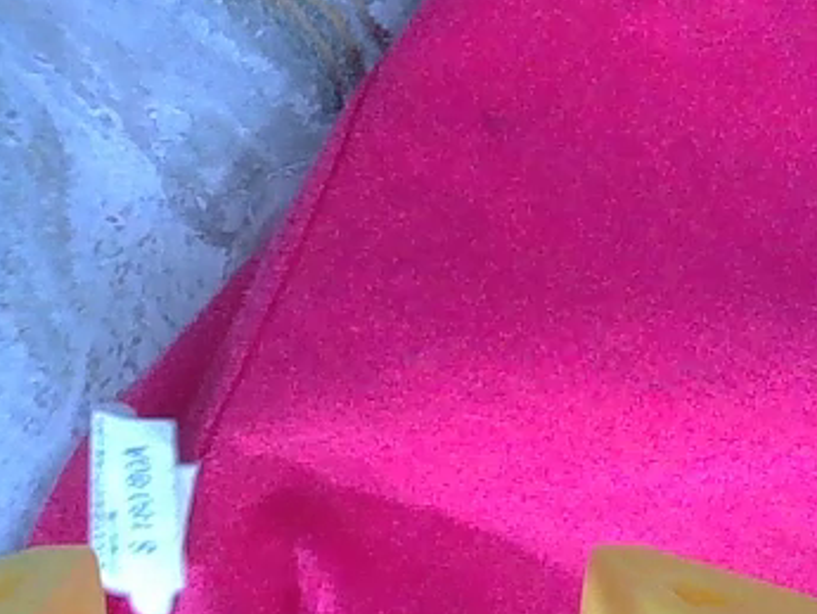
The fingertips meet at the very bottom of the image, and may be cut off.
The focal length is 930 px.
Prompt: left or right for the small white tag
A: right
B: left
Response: B

